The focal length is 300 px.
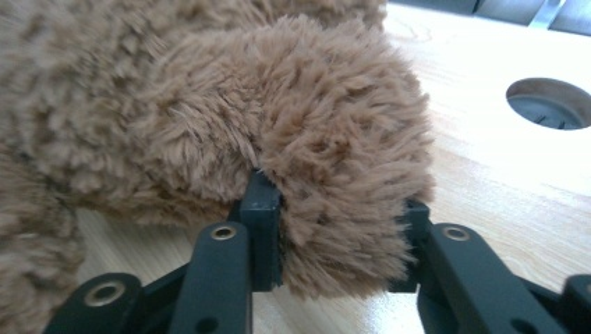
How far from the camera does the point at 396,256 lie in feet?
0.255

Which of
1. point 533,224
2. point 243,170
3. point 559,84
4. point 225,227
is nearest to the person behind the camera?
point 225,227

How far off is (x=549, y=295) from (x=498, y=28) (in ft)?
0.846

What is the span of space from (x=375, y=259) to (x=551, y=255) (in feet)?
0.371

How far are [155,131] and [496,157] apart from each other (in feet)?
0.579

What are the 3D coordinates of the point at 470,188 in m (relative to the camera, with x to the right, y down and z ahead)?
(0.094, 0.012, 0.162)

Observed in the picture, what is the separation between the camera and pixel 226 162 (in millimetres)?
97

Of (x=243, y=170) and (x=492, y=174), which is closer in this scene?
(x=243, y=170)

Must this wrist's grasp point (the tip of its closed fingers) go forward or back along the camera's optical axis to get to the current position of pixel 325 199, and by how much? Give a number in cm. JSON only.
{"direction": "back", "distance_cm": 3.3}

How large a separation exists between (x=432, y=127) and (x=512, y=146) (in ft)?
0.146

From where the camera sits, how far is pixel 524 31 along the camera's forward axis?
0.783 ft

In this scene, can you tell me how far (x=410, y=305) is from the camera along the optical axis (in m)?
0.131

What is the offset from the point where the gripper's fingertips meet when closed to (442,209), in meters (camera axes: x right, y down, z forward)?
(0.068, 0.016, 0.044)

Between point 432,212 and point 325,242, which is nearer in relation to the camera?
point 325,242

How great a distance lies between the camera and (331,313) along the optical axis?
13.3 cm

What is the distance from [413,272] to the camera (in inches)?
3.10

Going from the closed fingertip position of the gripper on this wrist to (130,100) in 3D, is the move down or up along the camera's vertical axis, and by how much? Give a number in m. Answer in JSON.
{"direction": "up", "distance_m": 0.028}

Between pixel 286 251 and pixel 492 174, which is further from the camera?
pixel 492 174

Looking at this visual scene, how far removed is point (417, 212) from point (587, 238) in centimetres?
12.4

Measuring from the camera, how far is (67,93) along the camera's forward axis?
9.6 centimetres

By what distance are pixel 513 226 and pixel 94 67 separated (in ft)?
0.617

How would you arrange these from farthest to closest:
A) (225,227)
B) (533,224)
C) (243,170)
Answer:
1. (533,224)
2. (243,170)
3. (225,227)

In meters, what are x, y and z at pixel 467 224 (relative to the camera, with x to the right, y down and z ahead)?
(0.086, 0.029, 0.150)

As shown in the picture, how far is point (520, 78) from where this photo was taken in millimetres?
208

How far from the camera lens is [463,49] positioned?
0.235 meters

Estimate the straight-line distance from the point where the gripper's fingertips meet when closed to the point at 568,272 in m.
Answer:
0.119

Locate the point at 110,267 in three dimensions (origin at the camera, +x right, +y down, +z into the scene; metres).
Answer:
(-0.097, 0.053, 0.158)
